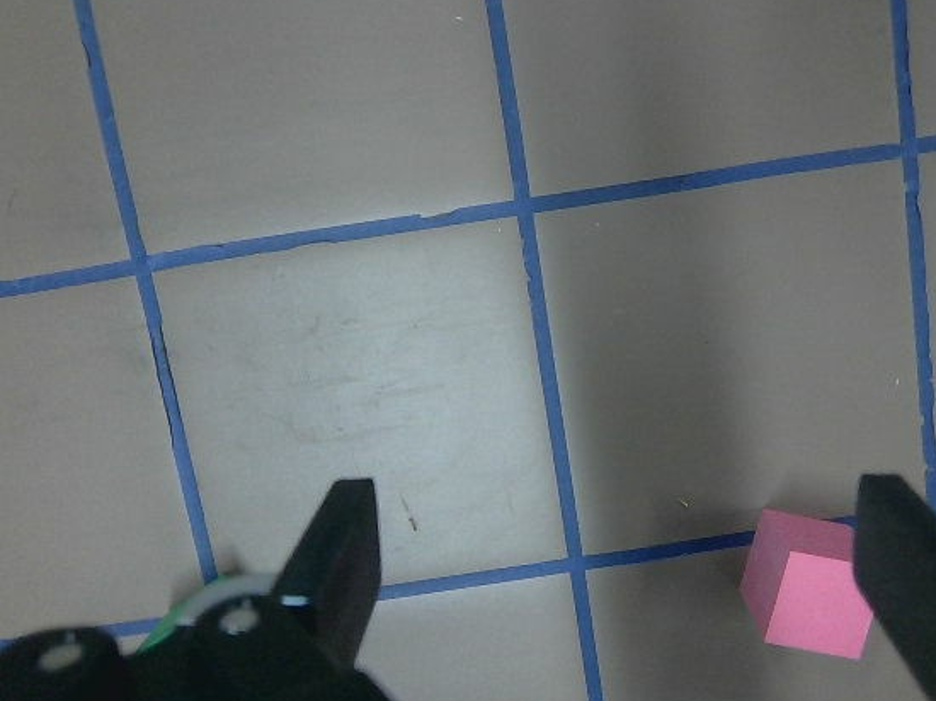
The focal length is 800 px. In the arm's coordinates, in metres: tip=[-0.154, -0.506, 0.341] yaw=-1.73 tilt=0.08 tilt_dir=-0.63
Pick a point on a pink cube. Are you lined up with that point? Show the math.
Pink cube: pixel (804, 599)
Spot straight below the gripper: (569, 291)
Gap right in the picture ≈ 0.134 m
Gap up in the picture ≈ -0.180 m
Picture right, in the arm's axes = (cos(yaw), sin(yaw)) = (cos(-1.73), sin(-1.73)) = (-0.159, -0.987)
Picture up, in the arm's axes = (-sin(yaw), cos(yaw)) = (0.987, -0.159)
Move = gap right * picture right + gap up * picture up = 0.134 * (-0.159, -0.987) + (-0.180) * (0.987, -0.159) = (-0.199, -0.104) m
Goal = tip + move = (-0.154, -0.506) + (-0.199, -0.104) = (-0.353, -0.610) m
Distance to move = sqrt((-0.199)^2 + (-0.104)^2) = 0.225 m
Lined up (within 0.02 m)? 0.225 >= 0.02, so no
